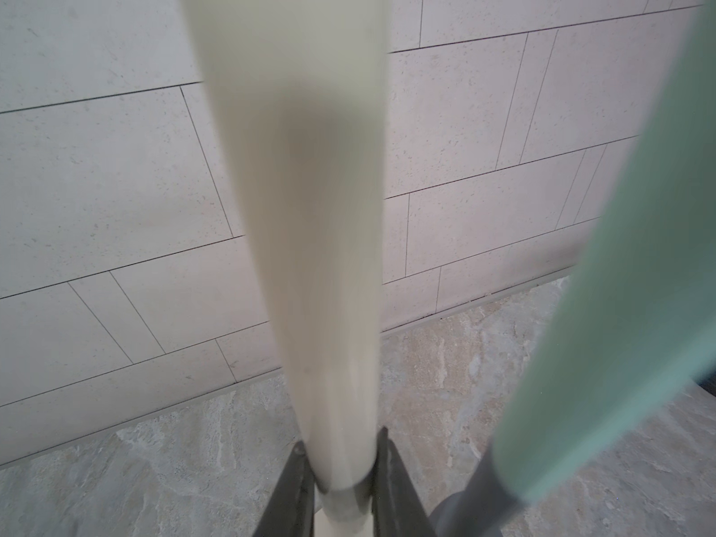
In the tool frame, the up-or-down offset from the tool line to the mint handle seen at x=673, y=232 is 77 mm up.
Measured from the camera, the mint handle seen at x=673, y=232 is 35 mm away.
The mint handle seen at x=673, y=232 lies to the gripper's right.
